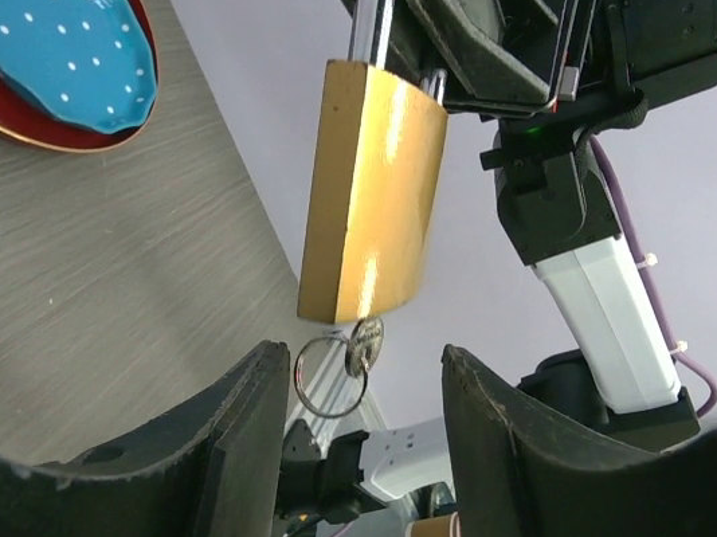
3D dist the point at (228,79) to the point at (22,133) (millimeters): 352
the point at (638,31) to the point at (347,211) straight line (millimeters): 221
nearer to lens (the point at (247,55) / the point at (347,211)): point at (347,211)
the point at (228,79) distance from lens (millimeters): 743
